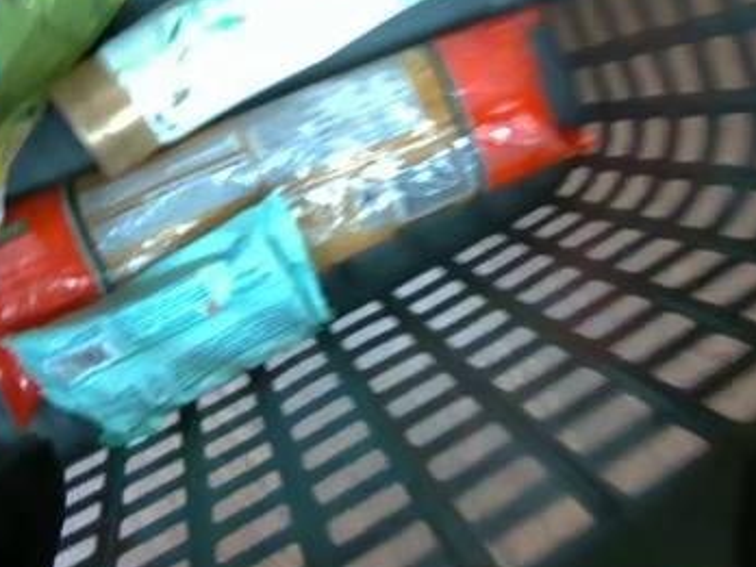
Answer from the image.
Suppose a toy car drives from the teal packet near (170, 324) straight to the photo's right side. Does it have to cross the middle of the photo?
yes

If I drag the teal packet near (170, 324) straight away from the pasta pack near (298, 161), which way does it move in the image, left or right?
left

